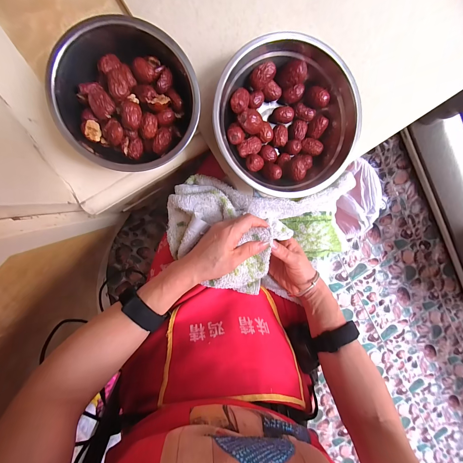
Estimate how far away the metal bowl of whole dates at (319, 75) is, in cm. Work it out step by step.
Edge pixels: (287, 31), (287, 198)
Actual size ≈ 23.0 cm
Size in pixels = 198 - 31 = 167 px
Focal length ≈ 240 px
Distance = focal length × actual size / size in pixels = 240 × 23.0 / 167 = 33.1 cm
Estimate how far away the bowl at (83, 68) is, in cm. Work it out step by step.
Edge pixels: (122, 15), (122, 171)
Actual size ≈ 20.0 cm
Size in pixels = 171 - 15 = 156 px
Distance = focal length × actual size / size in pixels = 240 × 20.0 / 156 = 30.8 cm
